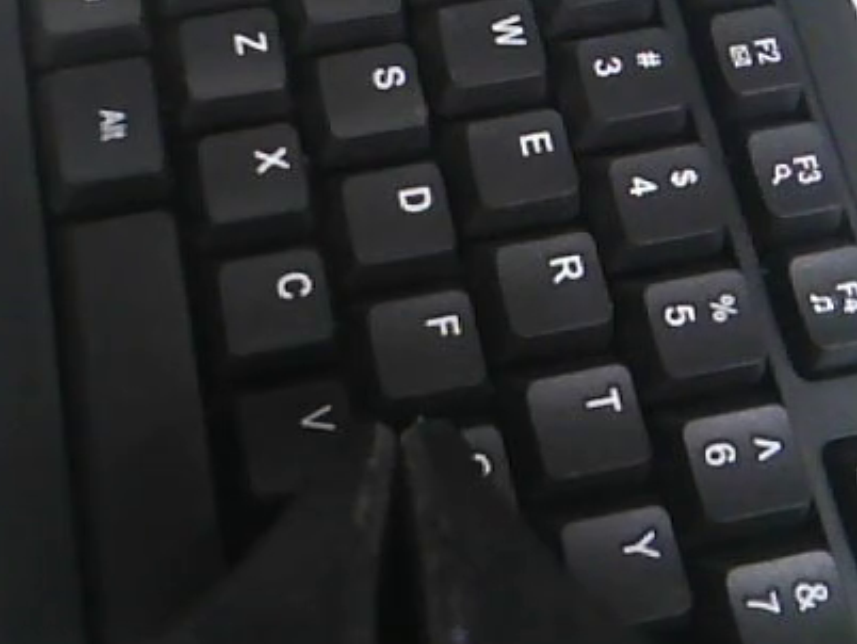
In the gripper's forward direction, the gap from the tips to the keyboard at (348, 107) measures 5 centimetres.
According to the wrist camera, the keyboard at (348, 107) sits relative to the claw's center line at 4 centimetres up.
